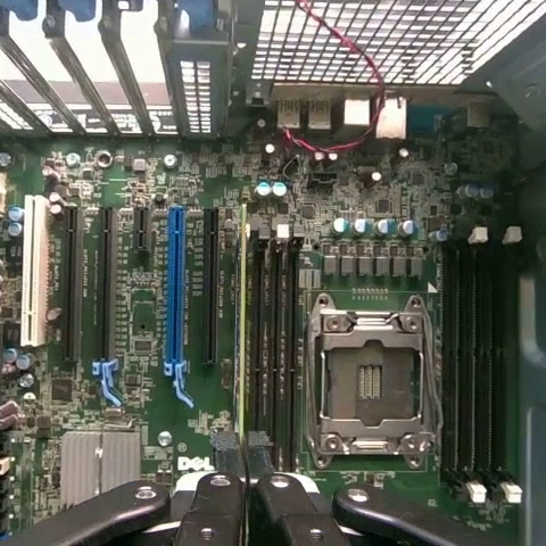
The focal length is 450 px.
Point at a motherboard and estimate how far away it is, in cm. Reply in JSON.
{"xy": [182, 292], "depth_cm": 26.2}
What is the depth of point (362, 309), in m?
0.267
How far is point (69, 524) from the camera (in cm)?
8.5
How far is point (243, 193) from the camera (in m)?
0.269
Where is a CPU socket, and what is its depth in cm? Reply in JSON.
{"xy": [367, 366], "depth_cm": 26.5}
